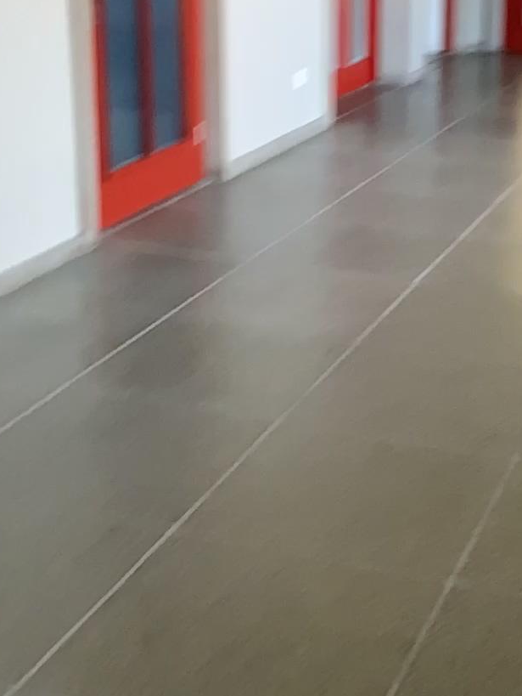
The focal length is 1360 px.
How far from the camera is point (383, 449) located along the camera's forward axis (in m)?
3.70

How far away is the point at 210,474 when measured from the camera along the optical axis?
3572 mm

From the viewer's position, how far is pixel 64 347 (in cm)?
448

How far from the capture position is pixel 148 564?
3151mm

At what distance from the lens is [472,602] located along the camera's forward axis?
2.98m

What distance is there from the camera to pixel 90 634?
2.89 meters
